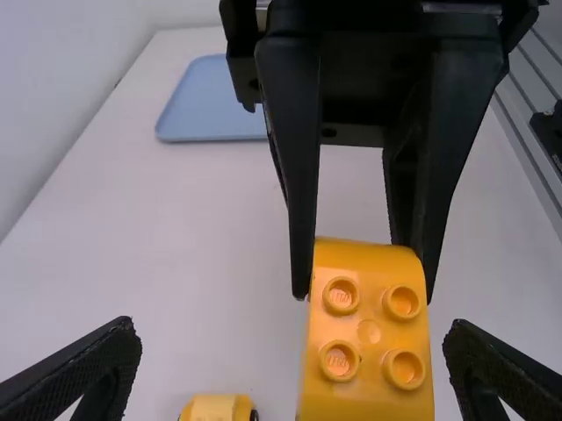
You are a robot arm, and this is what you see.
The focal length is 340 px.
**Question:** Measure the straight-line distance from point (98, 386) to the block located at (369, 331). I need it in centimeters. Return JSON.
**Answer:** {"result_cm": 6.7}

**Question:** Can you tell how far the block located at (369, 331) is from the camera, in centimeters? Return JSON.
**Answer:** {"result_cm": 8.6}

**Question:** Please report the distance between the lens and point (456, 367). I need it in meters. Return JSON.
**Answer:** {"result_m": 0.089}

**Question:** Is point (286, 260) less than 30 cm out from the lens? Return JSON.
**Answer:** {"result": false}

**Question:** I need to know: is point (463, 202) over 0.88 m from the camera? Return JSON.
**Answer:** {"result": false}

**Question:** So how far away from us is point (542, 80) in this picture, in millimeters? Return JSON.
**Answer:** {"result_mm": 489}

